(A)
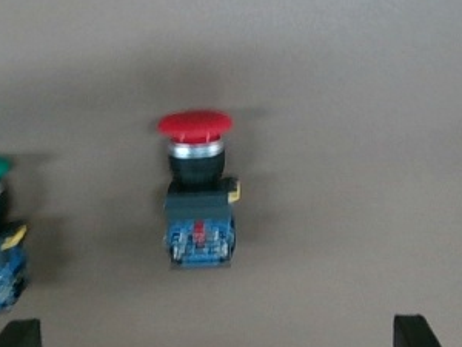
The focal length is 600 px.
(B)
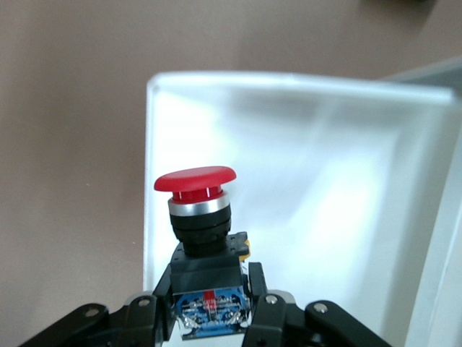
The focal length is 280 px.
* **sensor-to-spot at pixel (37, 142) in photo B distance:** 33.5cm
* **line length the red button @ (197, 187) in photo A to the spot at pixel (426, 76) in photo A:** 13.9cm
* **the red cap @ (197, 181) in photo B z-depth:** 12.9cm
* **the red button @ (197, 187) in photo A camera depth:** 31.9cm
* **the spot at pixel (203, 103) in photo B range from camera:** 29.0cm
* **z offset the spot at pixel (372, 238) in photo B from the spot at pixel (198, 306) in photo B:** 16.8cm
